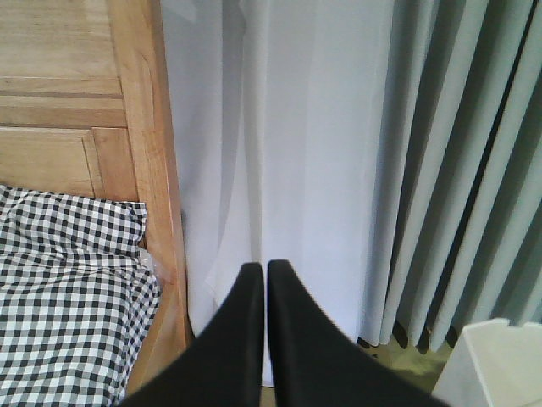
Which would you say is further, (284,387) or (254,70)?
(254,70)

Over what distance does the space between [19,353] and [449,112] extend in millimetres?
868

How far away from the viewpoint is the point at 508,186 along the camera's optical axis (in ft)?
3.275

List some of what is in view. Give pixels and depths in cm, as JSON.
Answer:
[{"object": "bin", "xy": [500, 365], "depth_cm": 89.8}]

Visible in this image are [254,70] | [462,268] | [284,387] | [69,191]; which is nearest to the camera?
[284,387]

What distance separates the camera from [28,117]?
73.6cm

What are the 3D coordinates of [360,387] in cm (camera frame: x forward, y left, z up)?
(6.0, -1.4, -2.9)

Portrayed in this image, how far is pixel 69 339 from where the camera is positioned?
60.5cm

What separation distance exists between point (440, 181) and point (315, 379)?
40.72 inches

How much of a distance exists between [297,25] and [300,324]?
0.720m

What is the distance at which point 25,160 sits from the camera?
2.546 ft

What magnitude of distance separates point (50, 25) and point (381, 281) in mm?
914

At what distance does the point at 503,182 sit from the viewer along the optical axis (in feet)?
3.325

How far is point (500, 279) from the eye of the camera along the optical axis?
1.086m

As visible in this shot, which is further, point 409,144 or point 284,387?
point 409,144

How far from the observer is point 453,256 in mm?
1056

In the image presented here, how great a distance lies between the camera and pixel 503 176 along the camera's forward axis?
1.012 metres

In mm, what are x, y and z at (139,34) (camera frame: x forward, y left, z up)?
(653, 189, 233)
